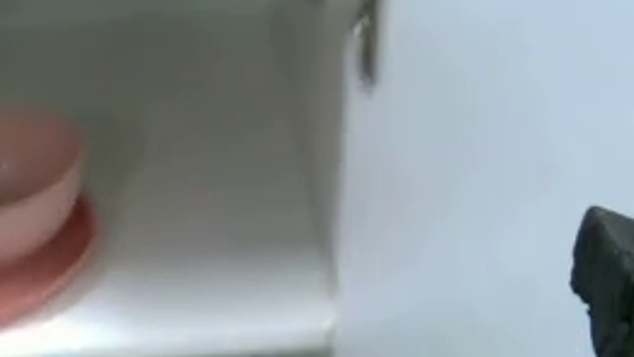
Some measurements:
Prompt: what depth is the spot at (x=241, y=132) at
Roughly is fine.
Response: 26 in

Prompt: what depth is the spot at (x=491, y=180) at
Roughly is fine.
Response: 10 in

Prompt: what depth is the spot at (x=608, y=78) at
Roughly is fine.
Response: 8 in

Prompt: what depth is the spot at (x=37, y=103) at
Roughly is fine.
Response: 27 in

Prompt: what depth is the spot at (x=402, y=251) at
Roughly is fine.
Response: 14 in

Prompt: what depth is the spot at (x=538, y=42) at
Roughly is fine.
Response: 9 in

